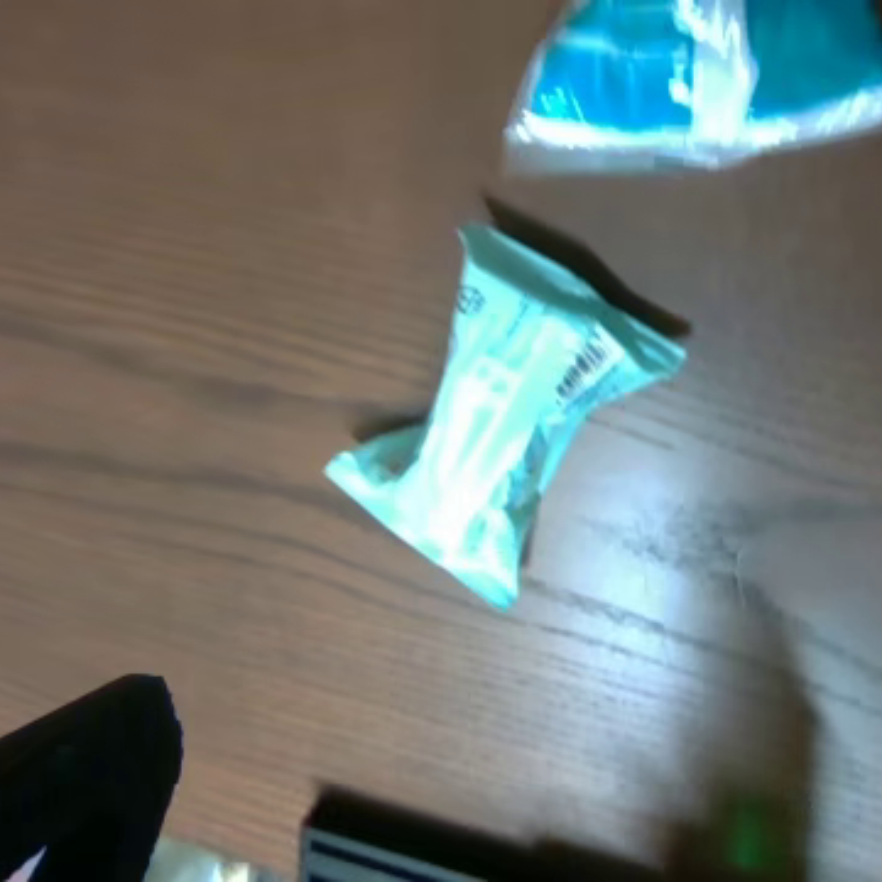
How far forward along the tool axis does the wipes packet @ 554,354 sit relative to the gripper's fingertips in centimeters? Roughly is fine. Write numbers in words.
Eighteen centimetres

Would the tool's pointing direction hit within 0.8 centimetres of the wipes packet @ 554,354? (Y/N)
N

